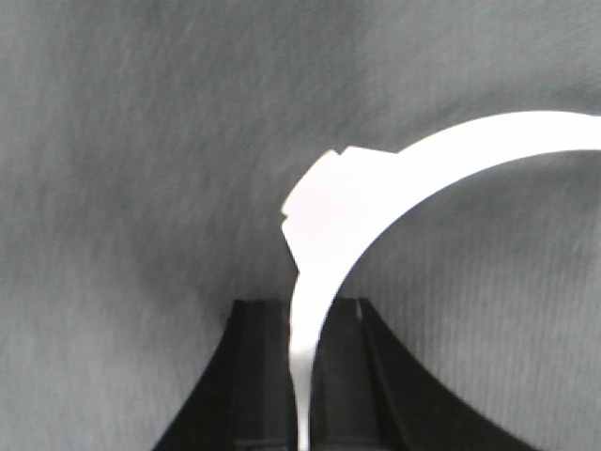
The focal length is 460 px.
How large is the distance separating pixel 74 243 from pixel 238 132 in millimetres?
47

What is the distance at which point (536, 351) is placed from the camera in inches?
4.97

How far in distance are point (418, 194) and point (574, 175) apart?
0.133ft

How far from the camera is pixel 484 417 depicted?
0.074 meters

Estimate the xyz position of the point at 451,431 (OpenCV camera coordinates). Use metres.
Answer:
(0.022, 0.032, 0.067)

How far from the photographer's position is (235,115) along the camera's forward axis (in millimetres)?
101

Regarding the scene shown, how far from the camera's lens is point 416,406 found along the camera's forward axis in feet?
0.241

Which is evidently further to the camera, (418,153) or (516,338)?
(516,338)

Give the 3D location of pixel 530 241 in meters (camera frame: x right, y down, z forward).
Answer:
(0.057, 0.008, 0.116)

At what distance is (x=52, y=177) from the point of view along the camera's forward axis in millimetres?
104

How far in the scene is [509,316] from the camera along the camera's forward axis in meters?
0.122

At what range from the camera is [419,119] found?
0.103m

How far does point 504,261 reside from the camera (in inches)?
4.62

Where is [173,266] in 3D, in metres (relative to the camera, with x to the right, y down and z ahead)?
(-0.031, 0.014, 0.112)

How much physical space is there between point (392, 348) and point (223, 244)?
1.78 inches

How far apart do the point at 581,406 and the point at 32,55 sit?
0.165 meters

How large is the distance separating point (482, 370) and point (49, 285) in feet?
0.373

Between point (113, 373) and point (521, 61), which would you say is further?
point (113, 373)

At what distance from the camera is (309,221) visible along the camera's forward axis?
0.107m

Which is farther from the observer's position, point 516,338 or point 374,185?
point 516,338
